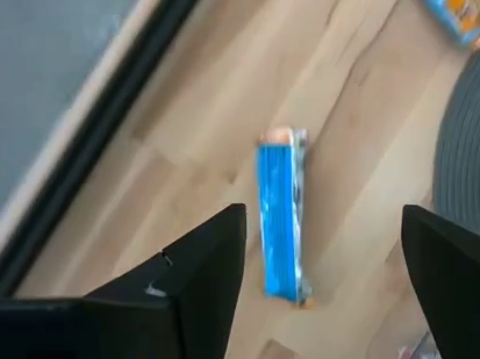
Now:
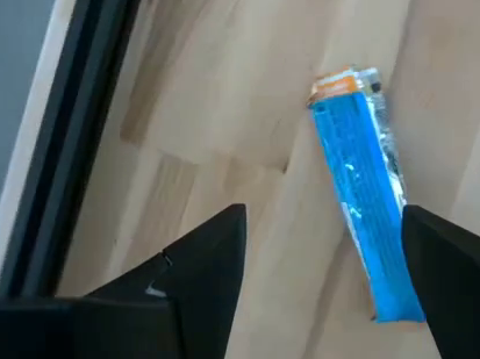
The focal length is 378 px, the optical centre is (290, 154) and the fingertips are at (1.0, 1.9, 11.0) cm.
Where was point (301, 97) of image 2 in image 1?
[255, 136]
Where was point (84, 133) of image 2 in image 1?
[108, 128]
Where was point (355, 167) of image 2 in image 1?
[273, 192]
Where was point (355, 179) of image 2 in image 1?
[271, 199]
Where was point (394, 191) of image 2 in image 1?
[292, 213]
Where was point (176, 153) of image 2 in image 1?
[164, 154]
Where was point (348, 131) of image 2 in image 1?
[275, 168]
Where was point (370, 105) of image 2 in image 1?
[292, 156]
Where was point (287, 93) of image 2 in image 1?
[247, 131]
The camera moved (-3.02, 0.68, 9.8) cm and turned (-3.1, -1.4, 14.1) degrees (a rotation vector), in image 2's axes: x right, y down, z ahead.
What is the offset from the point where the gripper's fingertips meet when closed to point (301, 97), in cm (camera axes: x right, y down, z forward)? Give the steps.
In image 1: (255, 136)
Lens distortion: small
Without the rotation = (255, 136) rotated by (3.1, 1.4, -14.1) degrees = (258, 124)
Shift in x = 258 - 301 = -43 px
Pixels from centre = 258 - 290 = -32 px
Depth = (focal length · move right - pixels from centre · move ahead) / shift = (378 · (-3.02) - (-32) · 9.8) / (-43) = (-1141.56 - (-313.6)) / (-43) = -827.96 / (-43) = 19.3 cm
Right of the camera = (x - centre x) · depth / focal length = (301 - 290) · 19.3 / 378 = 0.6 cm
Down from the camera = (y - centre y) · depth / focal length = (97 - 154) · 19.3 / 378 = -2.9 cm
From the fingertips = (right, down, depth) - fingertips = (0.6, -2.9, 19.3) - (1.0, 1.9, 11.0) = (-0.4, -4.8, 8.3) cm
Between the fingers? no
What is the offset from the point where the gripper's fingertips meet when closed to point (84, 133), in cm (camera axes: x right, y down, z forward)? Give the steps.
In image 1: (108, 128)
Lens distortion: small
Without the rotation = (108, 128) rotated by (3.1, 1.4, -14.1) degrees = (115, 152)
Shift in x = 115 - 84 = 31 px
Pixels from centre = 115 - 290 = -175 px
Depth = (focal length · move right - pixels from centre · move ahead) / shift = (378 · (-3.02) - (-175) · 9.8) / 31 = (-1141.56 - (-1715)) / 31 = 573.44 / 31 = 18.5 cm
Right of the camera = (x - centre x) · depth / focal length = (84 - 290) · 18.5 / 378 = -10.1 cm
Down from the camera = (y - centre y) · depth / focal length = (133 - 154) · 18.5 / 378 = -1.0 cm
From the fingertips = (right, down, depth) - fingertips = (-10.1, -1.0, 18.5) - (1.0, 1.9, 11.0) = (-11.1, -2.9, 7.5) cm
Between the fingers? no
